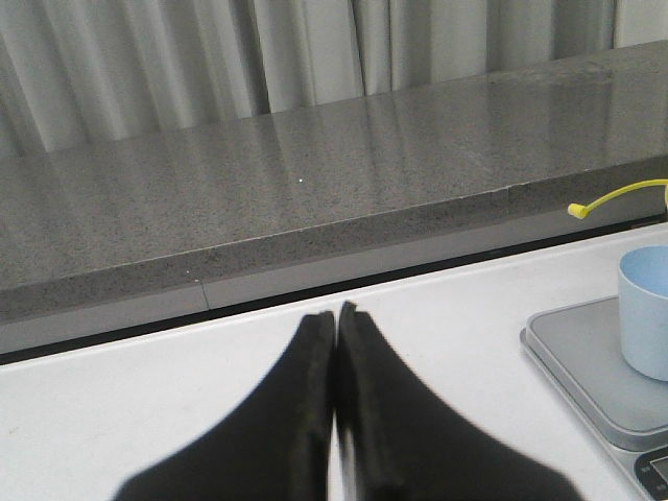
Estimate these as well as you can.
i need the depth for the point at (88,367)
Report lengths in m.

About 0.566 m.

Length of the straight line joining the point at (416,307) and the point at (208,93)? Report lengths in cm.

About 77.9 cm.

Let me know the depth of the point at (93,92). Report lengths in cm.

The camera is 107.4 cm from the point at (93,92).

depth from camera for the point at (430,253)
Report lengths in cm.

62.5 cm.

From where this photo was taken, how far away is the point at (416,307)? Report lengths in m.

About 0.575 m.

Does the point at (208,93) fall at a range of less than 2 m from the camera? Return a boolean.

True

